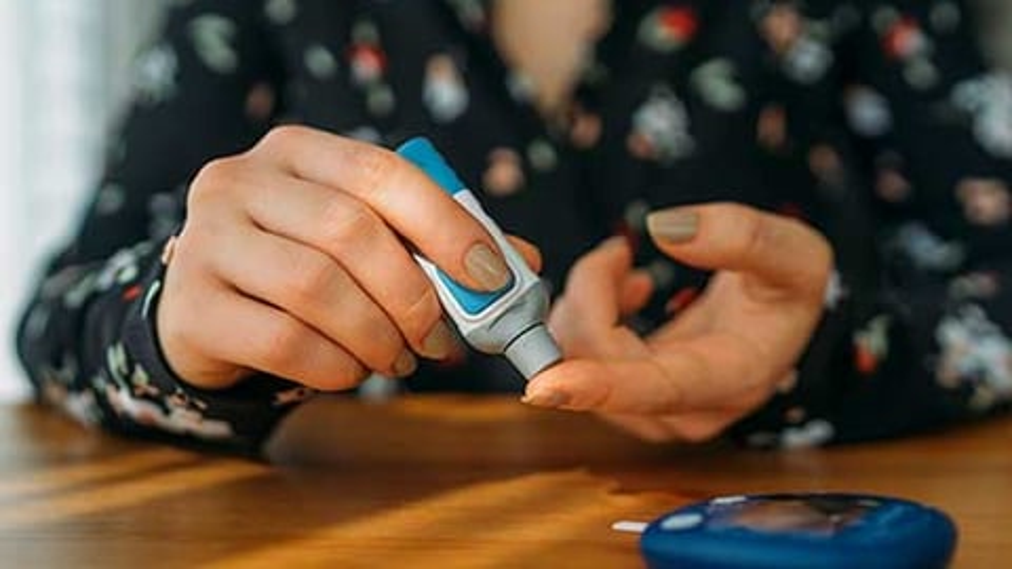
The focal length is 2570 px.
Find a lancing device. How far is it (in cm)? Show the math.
Location: (492, 308)
Edge pixels: (416, 138), (536, 374)
Apparent size = √((536 − 416)² + (374 − 138)²) = 265 px
Physical size ≈ 9.0 cm
Depth = focal length × physical size / apparent size = 2570 × 9.0 / 265 = 87.3 cm
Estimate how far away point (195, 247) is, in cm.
93.1
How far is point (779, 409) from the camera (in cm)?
108.4
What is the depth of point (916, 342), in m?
1.192
